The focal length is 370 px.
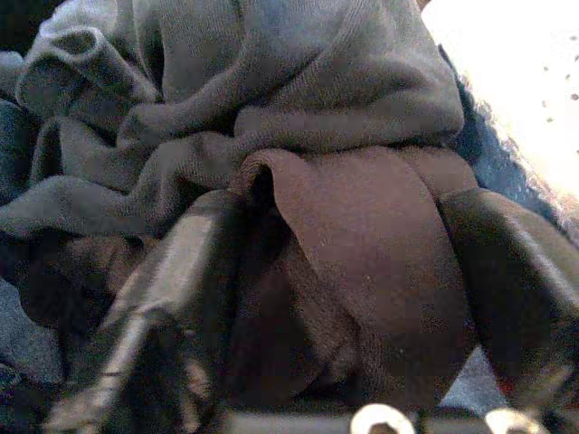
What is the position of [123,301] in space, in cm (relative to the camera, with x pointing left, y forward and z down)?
(2.6, 5.6, 1.4)

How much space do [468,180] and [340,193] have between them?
4.2 cm

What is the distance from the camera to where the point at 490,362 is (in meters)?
0.070

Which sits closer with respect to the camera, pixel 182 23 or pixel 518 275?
pixel 518 275

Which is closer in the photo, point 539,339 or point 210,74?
point 539,339

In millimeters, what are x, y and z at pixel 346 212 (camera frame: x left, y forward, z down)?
(-12, 79, 0)

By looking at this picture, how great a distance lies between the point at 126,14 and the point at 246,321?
0.320 ft

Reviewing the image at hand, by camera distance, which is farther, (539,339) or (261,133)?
(261,133)

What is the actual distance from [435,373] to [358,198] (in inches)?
1.57

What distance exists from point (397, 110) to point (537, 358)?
0.064 meters

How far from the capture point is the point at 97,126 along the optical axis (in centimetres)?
12.1

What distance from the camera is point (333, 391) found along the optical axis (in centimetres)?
8.2

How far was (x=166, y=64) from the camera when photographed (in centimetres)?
10.0

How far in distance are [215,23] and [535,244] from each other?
0.086 m

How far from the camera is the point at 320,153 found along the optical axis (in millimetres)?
94

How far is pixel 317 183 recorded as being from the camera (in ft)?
0.273

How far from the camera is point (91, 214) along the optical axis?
10.7cm

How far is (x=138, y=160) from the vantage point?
108mm

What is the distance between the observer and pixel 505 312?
0.068 m

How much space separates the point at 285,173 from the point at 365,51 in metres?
0.039

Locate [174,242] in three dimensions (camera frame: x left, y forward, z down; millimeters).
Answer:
(21, 66, 5)
